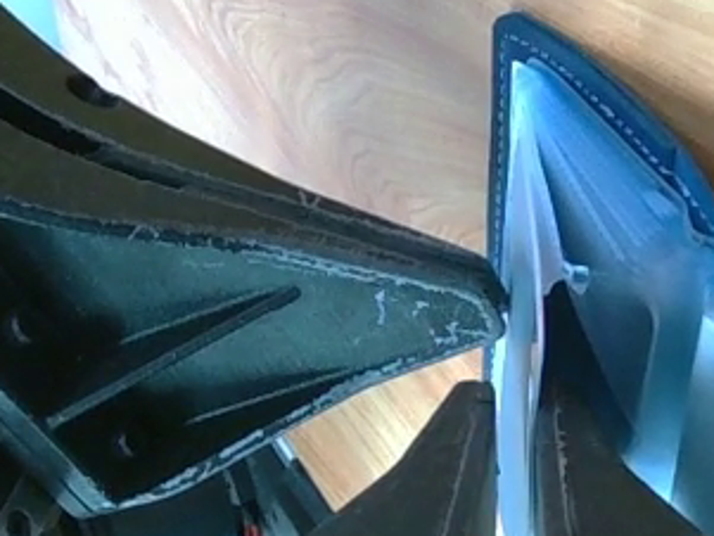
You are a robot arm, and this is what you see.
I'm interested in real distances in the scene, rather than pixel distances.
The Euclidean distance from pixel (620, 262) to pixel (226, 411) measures 8 cm.
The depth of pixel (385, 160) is 25 cm.
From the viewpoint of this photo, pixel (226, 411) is 20 cm away.
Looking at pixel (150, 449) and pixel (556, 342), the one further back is pixel (150, 449).
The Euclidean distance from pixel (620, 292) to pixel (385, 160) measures 11 cm.
